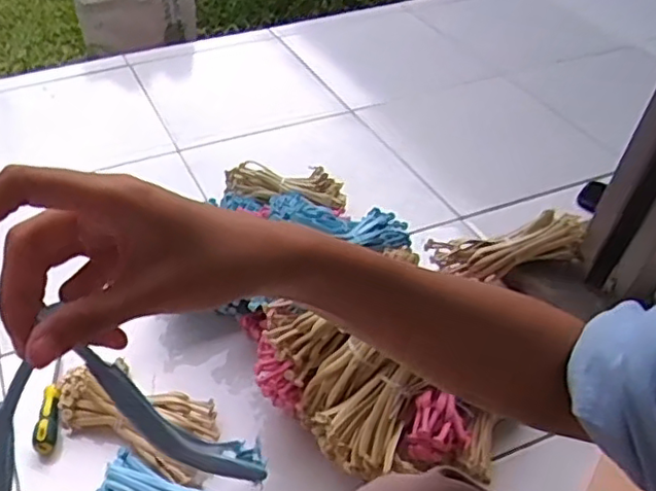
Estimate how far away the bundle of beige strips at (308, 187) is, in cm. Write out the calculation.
Opposite edges: (224, 175), (342, 190)
Actual span ≈ 20.9 cm
Apparent span = √((342 - 224)² + (190 - 175)²) = 119 px
Focal length ≈ 640 px
Depth = focal length · actual span / apparent span = 640 · 20.9 / 119 = 112.4 cm
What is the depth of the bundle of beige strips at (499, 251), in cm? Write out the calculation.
Opposite edges: (430, 261), (589, 221)
Actual span ≈ 24.6 cm
Apparent span = √((589 - 430)² + (261 - 221)²) = 164 px
Depth = focal length · actual span / apparent span = 640 · 24.6 / 164 = 96.0 cm
